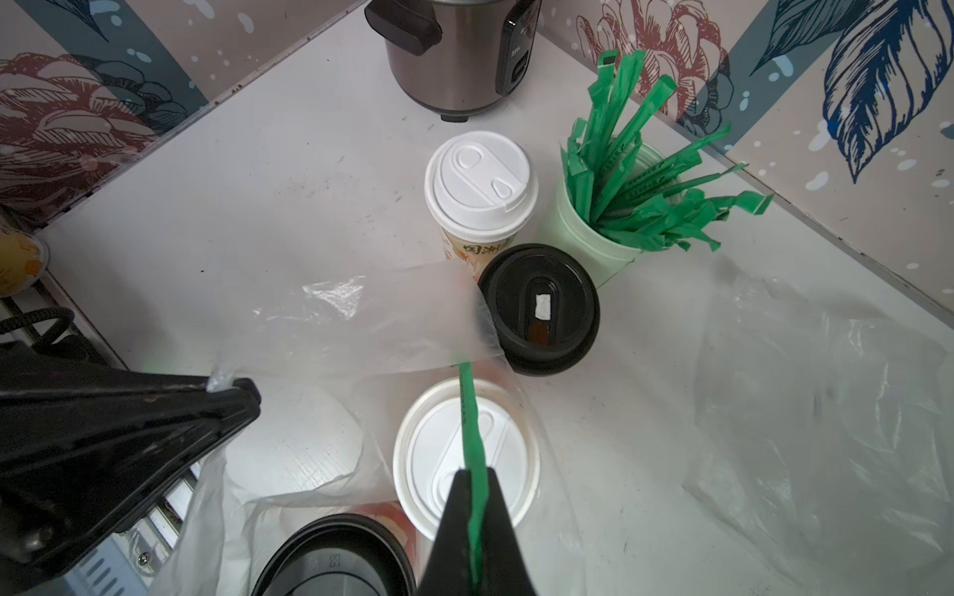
Q: How wide should I open the fingers to get around the black lid at (531,269)?
A: Around 7.3 cm, I'd say.
Q: How far does the camera sit from the white-lidded cup at (482,187)?
A: 24.6 cm.
